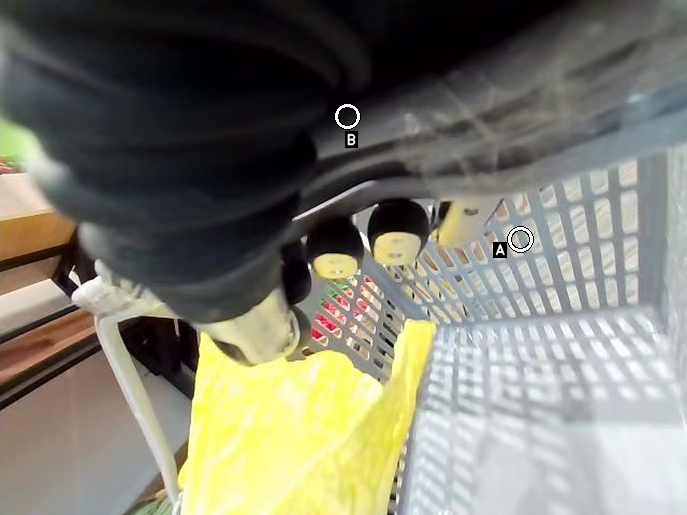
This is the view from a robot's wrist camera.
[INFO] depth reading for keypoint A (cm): 27.0
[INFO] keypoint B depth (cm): 6.5
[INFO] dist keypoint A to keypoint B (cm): 25.4
